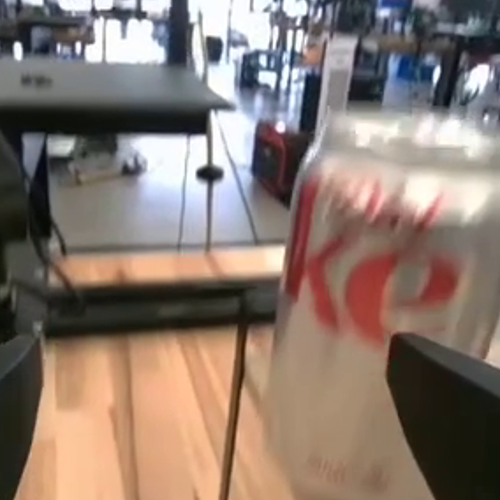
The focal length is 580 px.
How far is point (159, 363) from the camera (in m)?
0.517
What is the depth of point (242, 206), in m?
3.404
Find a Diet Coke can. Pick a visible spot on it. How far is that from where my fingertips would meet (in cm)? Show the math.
Where the fingertips would meet: pixel (224, 355), depth ~ 10.9 cm
Diet Coke can: pixel (409, 210), depth ~ 14.4 cm
Forward = object depth - fingertip depth = 14.4 - 10.9 = 3.5 cm
Right of the fingertips ~ 5.0 cm
Down from the fingertips ~ -3.0 cm
Straight-line distance = sqrt(forward**2 + right**2 + down**2) = sqrt(3.5**2 + 5.0**2 + (-3.0)**2) = 6.8 cm
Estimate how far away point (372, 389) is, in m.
0.166
